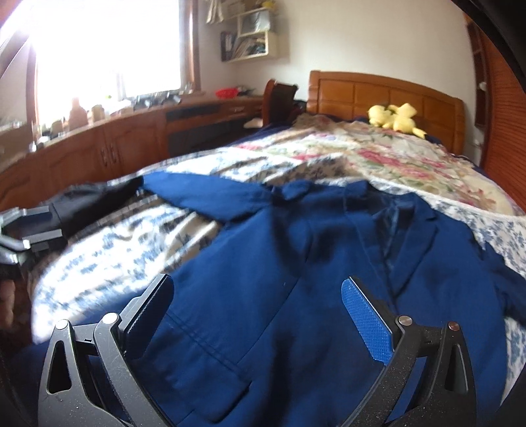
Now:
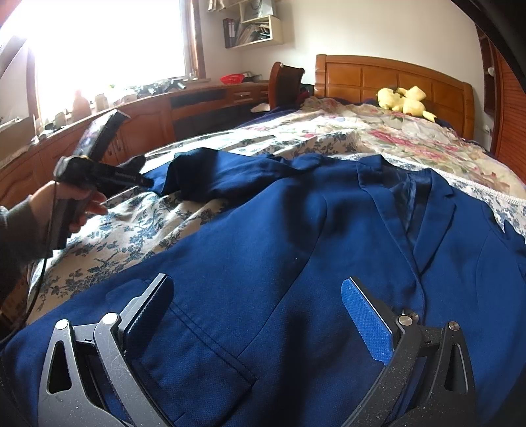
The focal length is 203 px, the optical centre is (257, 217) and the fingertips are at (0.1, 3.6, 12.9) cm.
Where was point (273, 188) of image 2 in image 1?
[265, 216]
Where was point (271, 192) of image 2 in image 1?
[263, 220]
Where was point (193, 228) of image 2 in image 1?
[193, 254]
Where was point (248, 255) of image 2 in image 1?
[243, 279]
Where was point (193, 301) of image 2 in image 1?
[198, 320]
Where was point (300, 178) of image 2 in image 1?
[289, 207]
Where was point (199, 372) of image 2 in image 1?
[205, 376]
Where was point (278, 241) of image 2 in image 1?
[269, 267]
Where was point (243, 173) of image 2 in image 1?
[237, 201]
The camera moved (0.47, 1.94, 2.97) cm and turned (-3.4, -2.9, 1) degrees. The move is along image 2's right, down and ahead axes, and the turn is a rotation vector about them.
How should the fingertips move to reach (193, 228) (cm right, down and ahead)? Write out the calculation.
In image 1: (193, 254)
Lens distortion: too large to triangulate
Depth ~ 24.1 cm
Right of the camera ~ -7.9 cm
Down from the camera ~ 1.3 cm
Offset = (right, down, depth) - fingertips = (-7.9, 1.3, 24.1) - (0.1, 3.6, 12.9) = (-8.0, -2.3, 11.2) cm
If I closed now, would that point be between the fingertips? no
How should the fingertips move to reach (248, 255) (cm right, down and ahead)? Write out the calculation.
In image 1: (243, 279)
Lens distortion: too large to triangulate
Depth ~ 17.3 cm
Right of the camera = (x - centre x) * depth / focal length = (248 - 257) * 17.3 / 203 = -0.8 cm
Down from the camera = (y - centre y) * depth / focal length = (255 - 217) * 17.3 / 203 = 3.2 cm
Offset = (right, down, depth) - fingertips = (-0.8, 3.2, 17.3) - (0.1, 3.6, 12.9) = (-0.9, -0.4, 4.4) cm
If I closed now, would that point be between the fingertips? no
